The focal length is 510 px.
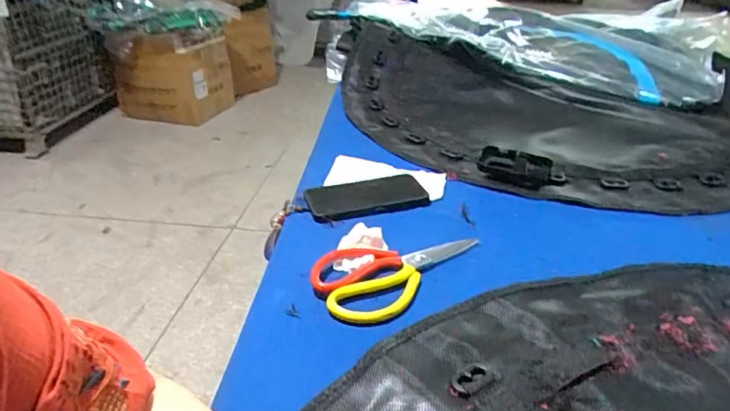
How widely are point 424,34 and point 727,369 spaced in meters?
0.949

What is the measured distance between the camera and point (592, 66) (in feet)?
4.059

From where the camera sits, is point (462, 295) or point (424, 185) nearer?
point (462, 295)

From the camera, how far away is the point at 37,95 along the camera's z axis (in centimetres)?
229.3

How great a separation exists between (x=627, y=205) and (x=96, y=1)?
8.415ft

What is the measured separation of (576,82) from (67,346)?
117.4cm

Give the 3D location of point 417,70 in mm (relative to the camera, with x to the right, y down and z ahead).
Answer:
(117, -301, 1131)

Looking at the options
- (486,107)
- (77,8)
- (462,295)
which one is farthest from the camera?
(77,8)

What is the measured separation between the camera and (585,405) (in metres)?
0.418

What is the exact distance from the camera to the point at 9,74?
217.9 cm

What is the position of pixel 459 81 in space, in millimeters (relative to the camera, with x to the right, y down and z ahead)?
(213, -281, 1142)

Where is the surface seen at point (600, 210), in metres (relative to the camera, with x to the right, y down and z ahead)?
(0.329, 0.007, 0.710)

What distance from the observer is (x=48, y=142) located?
242.1 centimetres

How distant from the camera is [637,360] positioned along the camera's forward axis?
46.1 centimetres

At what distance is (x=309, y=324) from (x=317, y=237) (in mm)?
151

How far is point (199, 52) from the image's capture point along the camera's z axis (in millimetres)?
2626

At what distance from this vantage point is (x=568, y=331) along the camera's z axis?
49.6 cm

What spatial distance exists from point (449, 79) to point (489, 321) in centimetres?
75.5

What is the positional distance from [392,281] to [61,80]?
253.7 centimetres

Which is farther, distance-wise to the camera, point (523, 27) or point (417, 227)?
point (523, 27)

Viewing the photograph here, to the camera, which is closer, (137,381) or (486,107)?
(137,381)

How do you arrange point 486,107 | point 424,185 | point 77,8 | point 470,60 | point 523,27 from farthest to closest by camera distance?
1. point 77,8
2. point 523,27
3. point 470,60
4. point 486,107
5. point 424,185

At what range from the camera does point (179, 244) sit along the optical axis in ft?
6.183
